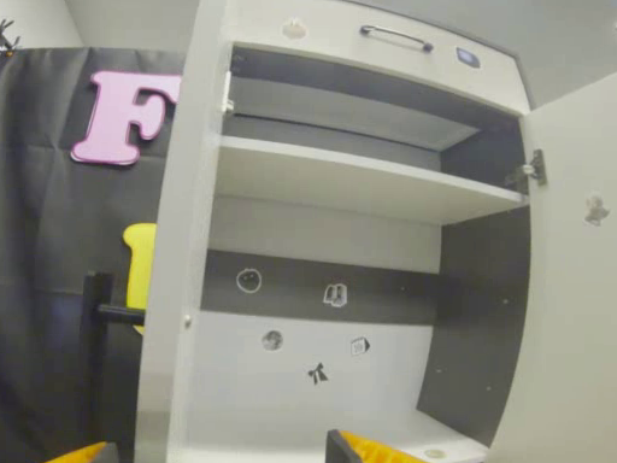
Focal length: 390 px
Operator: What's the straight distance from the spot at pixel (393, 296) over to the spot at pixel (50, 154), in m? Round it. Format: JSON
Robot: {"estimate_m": 0.77}
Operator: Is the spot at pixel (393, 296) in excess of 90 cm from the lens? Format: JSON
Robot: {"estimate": false}
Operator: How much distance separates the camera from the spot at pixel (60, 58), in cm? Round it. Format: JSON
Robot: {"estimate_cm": 75}
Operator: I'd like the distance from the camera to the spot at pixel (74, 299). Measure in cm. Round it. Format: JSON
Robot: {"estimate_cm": 66}
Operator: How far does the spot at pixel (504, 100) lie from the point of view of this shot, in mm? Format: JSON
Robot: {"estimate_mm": 425}
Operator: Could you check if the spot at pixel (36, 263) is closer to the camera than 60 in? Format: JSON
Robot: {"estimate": true}
